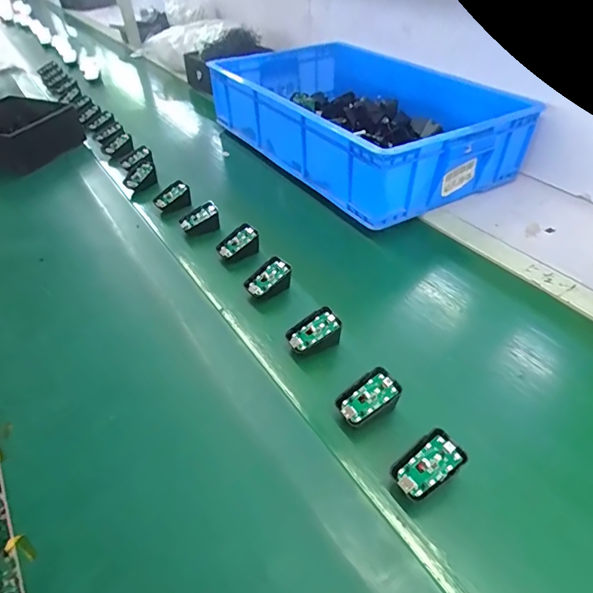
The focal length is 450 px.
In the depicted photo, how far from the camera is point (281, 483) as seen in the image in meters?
0.459

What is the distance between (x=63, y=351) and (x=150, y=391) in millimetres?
144

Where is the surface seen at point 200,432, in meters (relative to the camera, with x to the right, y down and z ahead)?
(-0.108, 0.153, 0.507)

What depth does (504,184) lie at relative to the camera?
901 mm

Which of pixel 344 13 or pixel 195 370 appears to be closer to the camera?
pixel 195 370

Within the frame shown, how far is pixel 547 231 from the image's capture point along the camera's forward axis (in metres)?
0.779

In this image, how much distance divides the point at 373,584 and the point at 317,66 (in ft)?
4.058

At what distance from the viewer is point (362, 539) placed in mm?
410

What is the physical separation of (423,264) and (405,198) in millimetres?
196

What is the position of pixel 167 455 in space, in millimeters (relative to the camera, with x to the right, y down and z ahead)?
(-141, 174, 493)

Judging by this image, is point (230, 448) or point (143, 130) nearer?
point (230, 448)

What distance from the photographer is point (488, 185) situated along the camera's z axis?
0.879 meters

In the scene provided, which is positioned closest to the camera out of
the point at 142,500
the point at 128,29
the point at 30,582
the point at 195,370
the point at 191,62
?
the point at 30,582

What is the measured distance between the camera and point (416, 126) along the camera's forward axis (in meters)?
1.093

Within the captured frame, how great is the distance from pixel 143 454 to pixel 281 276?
0.298 m

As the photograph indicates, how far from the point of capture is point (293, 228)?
102.4 cm

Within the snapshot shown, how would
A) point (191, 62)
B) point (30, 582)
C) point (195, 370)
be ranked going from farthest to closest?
point (191, 62), point (195, 370), point (30, 582)

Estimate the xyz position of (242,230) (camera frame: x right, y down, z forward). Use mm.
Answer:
(-88, -108, 741)

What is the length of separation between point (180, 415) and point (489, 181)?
706 millimetres

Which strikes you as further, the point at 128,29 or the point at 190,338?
the point at 128,29

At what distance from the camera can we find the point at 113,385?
558mm

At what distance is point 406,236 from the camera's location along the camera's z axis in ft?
2.894

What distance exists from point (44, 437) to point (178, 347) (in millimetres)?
180
